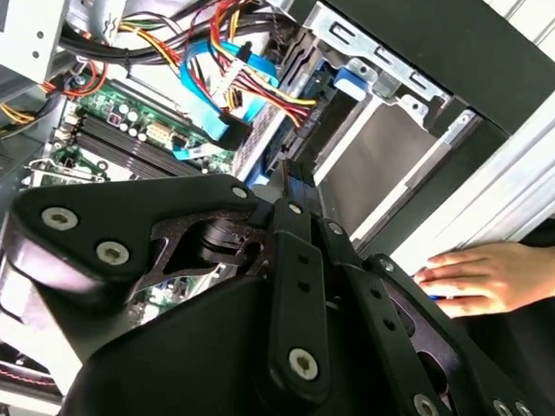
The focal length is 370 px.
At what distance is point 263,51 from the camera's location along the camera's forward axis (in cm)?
29.6

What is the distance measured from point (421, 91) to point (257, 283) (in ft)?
0.469

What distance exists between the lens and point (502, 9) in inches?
12.71

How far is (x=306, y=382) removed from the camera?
6.1 cm

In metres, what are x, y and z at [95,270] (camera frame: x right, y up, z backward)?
(-0.032, -0.011, -0.065)

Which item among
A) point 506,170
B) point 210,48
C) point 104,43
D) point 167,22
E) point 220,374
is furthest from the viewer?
point 506,170

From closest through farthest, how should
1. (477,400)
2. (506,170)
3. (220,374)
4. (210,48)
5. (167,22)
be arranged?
(220,374)
(477,400)
(210,48)
(167,22)
(506,170)

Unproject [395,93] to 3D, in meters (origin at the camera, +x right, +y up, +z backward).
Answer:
(0.064, 0.061, -0.200)

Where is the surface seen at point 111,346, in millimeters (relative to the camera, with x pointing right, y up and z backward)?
(-27, -23, -59)

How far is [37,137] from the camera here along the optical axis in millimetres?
358

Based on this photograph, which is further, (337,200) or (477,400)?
(337,200)

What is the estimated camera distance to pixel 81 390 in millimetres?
52

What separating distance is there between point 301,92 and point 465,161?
0.316 ft

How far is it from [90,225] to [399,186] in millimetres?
180

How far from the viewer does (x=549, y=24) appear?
330 mm

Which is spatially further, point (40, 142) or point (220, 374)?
point (40, 142)

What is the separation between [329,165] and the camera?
0.222m

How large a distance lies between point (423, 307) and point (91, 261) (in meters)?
0.091

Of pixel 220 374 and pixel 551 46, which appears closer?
pixel 220 374

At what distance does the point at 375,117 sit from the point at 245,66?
19.0 cm

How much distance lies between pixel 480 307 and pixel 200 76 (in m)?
0.409

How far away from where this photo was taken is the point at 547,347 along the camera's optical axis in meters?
0.579

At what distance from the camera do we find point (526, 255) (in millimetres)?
445
